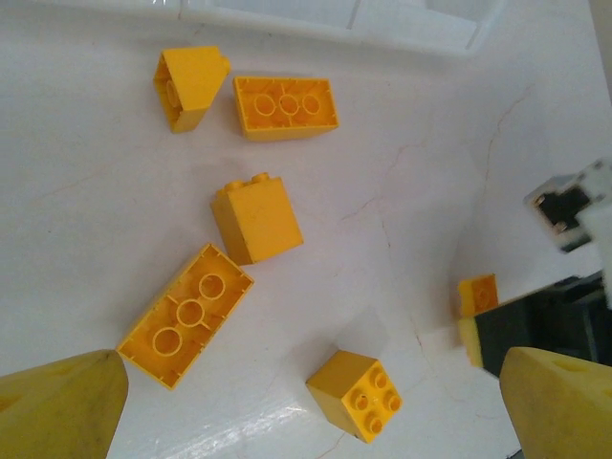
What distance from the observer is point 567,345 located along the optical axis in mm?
195

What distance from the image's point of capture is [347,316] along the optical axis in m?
0.249

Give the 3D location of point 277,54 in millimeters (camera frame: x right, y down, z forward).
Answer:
(-19, -116, 248)

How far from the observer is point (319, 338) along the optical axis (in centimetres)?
23.6

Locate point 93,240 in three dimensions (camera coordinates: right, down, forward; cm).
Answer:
(-10.3, 0.6, 18.1)

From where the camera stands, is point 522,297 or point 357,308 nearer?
point 522,297

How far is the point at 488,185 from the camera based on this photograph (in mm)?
344

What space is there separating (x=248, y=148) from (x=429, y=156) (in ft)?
0.522

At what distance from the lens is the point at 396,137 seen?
0.293 m

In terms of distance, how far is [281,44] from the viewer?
251 millimetres

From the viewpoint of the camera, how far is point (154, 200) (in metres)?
0.197

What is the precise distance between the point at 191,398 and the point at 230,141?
0.472ft

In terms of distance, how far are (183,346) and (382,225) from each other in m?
0.161

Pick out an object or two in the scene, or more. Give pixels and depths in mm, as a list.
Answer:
- white bench [411, 172]: 296 mm
- tall lego [256, 220]: 191 mm
- oblong lego [186, 316]: 180 mm
- square lego [354, 394]: 198 mm

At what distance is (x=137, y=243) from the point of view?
0.191 meters

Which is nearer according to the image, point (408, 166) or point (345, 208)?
point (345, 208)

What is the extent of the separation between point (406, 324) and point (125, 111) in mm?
227

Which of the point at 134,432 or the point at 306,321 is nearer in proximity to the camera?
the point at 134,432
